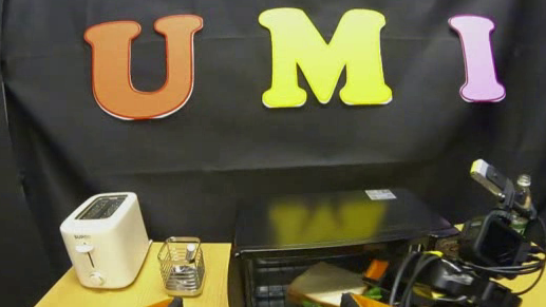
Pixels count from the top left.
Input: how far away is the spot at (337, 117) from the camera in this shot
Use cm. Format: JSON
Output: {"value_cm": 78.8}
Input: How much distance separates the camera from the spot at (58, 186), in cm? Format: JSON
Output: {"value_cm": 77.8}
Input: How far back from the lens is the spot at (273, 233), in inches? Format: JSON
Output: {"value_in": 17.0}
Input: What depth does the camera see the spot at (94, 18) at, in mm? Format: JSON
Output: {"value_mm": 693}
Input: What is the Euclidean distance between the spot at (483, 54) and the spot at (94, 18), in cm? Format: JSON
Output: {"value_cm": 103.8}
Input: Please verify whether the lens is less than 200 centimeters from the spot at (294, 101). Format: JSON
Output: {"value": true}
